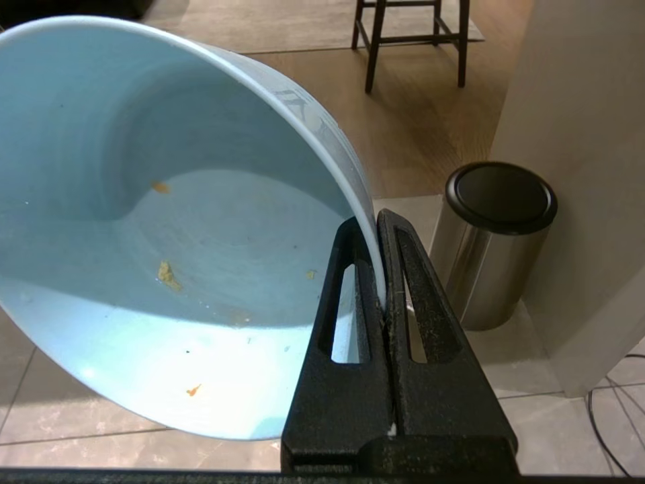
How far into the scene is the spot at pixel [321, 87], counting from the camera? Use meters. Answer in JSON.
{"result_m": 1.773}
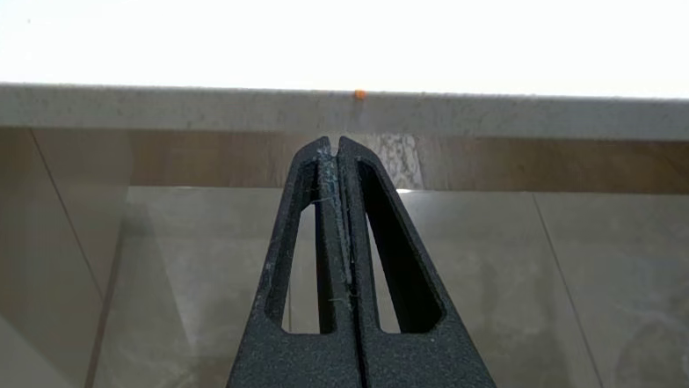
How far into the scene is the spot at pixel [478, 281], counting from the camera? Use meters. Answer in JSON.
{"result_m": 1.304}
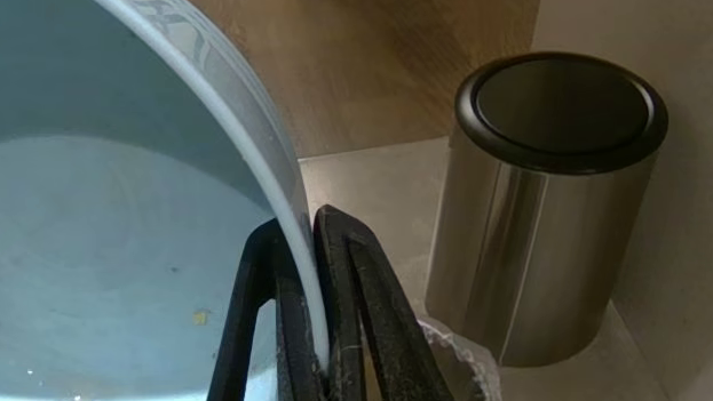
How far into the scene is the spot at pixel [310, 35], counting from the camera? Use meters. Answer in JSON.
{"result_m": 1.524}
